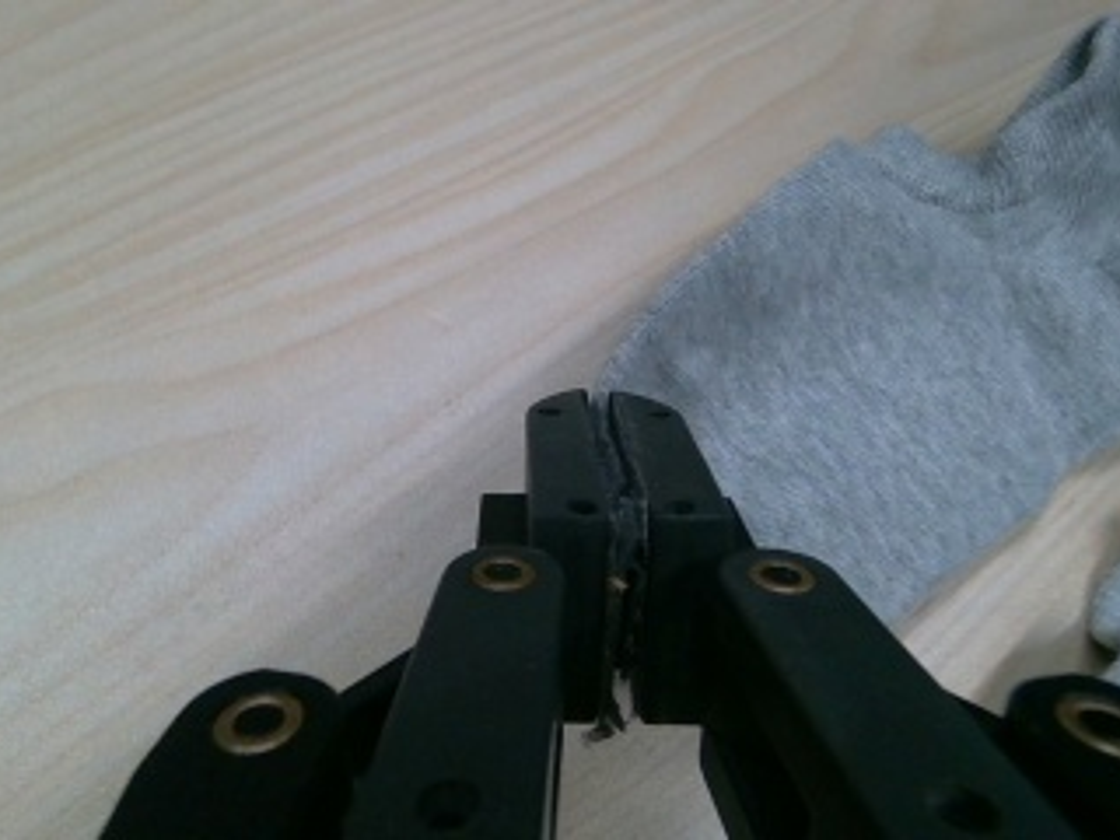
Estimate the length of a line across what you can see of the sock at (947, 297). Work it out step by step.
Physical span ≈ 7.7 cm
Edges: (831, 147), (1076, 463)
Apparent span = √((1076 − 831)² + (463 − 147)²) = 400 px
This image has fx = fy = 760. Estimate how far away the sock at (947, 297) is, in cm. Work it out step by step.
Depth = focal length × physical span / apparent span = 760 × 7.7 / 400 = 14.6 cm
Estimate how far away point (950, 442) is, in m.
0.128
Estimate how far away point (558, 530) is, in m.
0.081
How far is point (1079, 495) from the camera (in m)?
0.142
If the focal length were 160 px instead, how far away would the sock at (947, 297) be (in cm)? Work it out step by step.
Depth = focal length × physical span / apparent span = 160 × 7.7 / 400 = 3.1 cm
